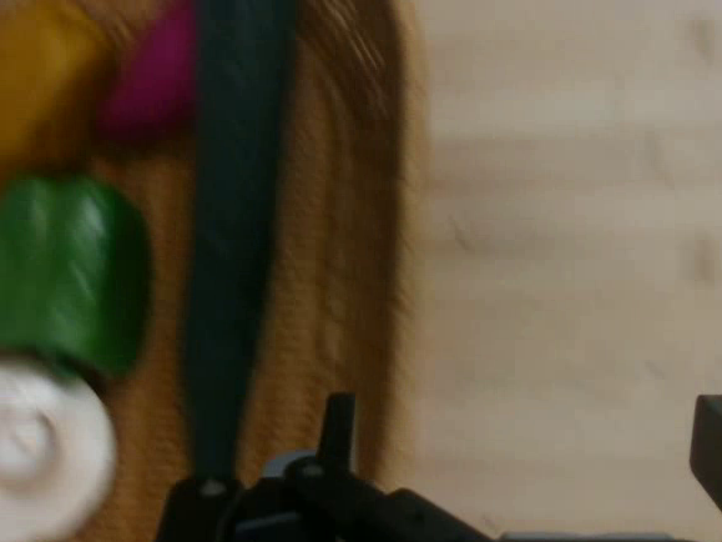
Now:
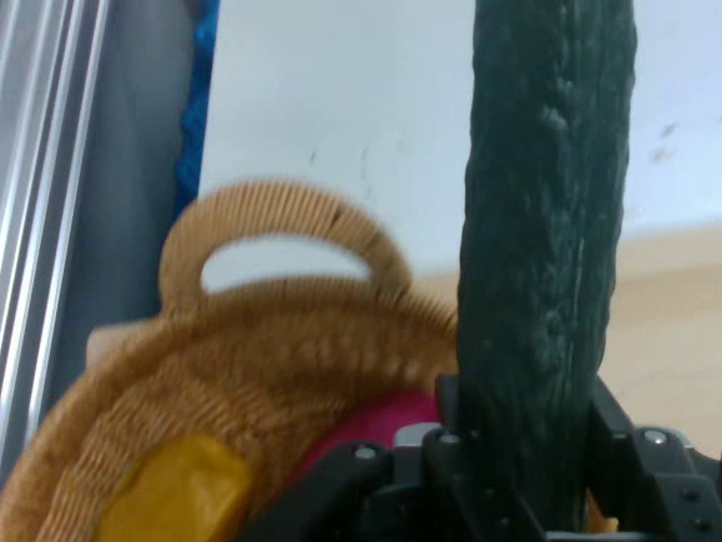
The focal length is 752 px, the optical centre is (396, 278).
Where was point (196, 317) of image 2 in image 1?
out of view
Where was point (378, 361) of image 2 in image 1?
out of view
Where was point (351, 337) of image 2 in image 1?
out of view
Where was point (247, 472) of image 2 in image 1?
[106, 42]
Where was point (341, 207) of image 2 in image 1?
out of view
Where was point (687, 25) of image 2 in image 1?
out of view
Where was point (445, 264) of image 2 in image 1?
out of view
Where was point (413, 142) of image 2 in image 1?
out of view
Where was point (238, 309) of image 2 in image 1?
out of view
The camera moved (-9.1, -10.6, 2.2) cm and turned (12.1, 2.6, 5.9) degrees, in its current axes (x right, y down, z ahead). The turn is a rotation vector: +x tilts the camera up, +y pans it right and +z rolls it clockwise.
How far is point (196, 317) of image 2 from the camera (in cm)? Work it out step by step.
In image 1: out of view, so can't triangulate
Depth by eye ≈ 32.4 cm
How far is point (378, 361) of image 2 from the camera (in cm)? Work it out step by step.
In image 1: out of view, so can't triangulate
Depth by eye ≈ 35.0 cm
